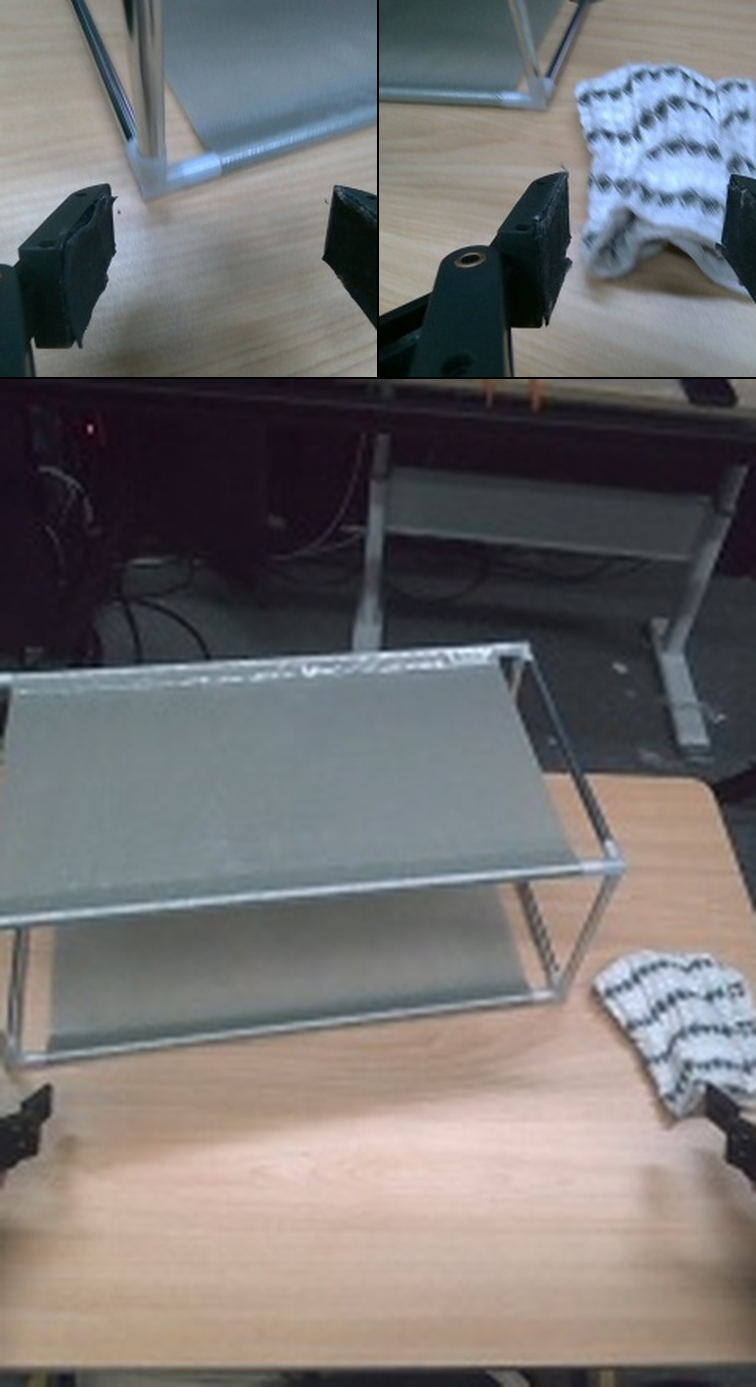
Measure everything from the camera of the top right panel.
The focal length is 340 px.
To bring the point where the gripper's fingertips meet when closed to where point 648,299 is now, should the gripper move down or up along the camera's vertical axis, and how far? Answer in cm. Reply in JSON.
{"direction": "down", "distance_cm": 4.2}

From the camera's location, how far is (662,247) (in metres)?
0.167

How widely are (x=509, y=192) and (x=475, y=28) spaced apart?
219 mm

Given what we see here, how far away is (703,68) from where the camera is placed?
26.6 cm

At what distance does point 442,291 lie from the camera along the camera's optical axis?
6.4 cm

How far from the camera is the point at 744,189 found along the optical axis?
3.45 inches

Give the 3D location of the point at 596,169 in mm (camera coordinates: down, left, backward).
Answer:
(-11, -17, -190)

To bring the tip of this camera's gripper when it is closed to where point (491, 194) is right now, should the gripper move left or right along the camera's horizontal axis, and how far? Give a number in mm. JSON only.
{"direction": "left", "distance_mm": 69}

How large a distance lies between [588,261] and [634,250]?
0.082ft

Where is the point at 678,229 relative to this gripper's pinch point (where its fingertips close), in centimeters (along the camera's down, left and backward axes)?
(0.9, -2.1, -2.8)

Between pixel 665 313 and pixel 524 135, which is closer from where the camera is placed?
pixel 665 313

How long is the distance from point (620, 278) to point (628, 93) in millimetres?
121

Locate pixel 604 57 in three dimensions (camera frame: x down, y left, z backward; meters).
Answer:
(-0.113, -0.032, -0.293)

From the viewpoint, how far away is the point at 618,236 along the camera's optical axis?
0.152 metres

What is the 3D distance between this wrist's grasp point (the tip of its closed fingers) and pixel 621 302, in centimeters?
6.2

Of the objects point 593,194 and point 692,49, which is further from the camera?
point 692,49

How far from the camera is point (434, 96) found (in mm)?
273

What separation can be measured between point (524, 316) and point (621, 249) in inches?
3.14

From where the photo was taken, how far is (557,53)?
0.986 ft

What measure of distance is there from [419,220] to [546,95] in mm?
122

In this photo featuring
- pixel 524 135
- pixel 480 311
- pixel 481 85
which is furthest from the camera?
pixel 481 85

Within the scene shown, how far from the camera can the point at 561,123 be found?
24.2 centimetres

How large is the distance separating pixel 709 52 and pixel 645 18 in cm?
8.8

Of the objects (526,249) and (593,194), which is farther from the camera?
(593,194)

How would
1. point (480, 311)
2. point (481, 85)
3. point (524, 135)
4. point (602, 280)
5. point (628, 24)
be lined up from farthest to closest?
point (628, 24)
point (481, 85)
point (524, 135)
point (602, 280)
point (480, 311)

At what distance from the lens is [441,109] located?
26.9cm

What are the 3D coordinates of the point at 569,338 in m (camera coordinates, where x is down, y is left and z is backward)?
(0.065, -0.001, -0.148)
